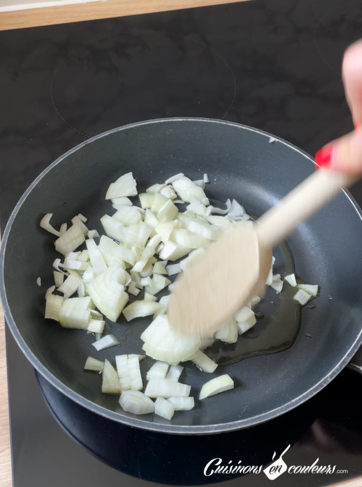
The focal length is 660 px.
What's the extra depth of the spot at pixel (194, 90) beyond the white onion piece at (167, 342)? Taking the white onion piece at (167, 342) as the reference, the spot at pixel (194, 90) is farther away by 15.7 cm.
Assess if the spot at pixel (345, 208) is at a larger distance from the camera than the spoon handle at (300, 205). (yes/no) yes
the depth at the wooden spatula at (243, 258)? Measured from the camera, the wooden spatula at (243, 258) is 46.3 cm away.
From this vantage point, how far off is the spot at pixel (15, 372)? The picture puts the spot at pixel (15, 372) at a depth of 49.1 cm.
Estimate the distance from the camera to the spot at pixel (228, 346). The scene depth at the spot at pixel (228, 346) is 52.4 cm.
